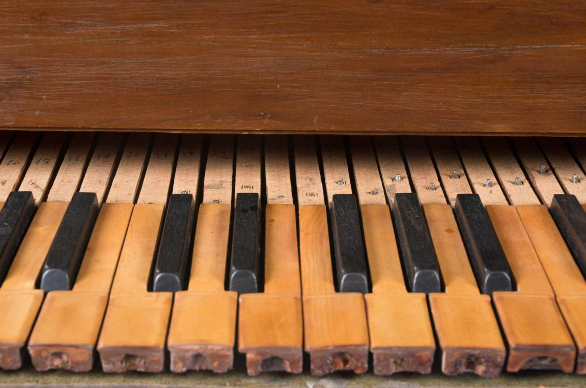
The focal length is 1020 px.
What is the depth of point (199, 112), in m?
0.423
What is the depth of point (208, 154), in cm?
48.4
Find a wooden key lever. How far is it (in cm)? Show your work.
Location: (458, 277)
Opposite edges: (419, 136), (477, 374)
Apparent size = √((477 - 419)² + (374 - 136)²) = 245 px
Actual size ≈ 9.2 cm
Depth = focal length · actual size / apparent size = 1020 · 9.2 / 245 = 38.3 cm
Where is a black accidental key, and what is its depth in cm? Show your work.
Location: (245, 244)
Opposite edges: (242, 292), (247, 193)
Apparent size = √((247 - 242)² + (292 - 193)²) = 99 px
Actual size ≈ 3.9 cm
Depth = focal length · actual size / apparent size = 1020 · 3.9 / 99 = 40.2 cm
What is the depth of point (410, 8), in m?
0.396
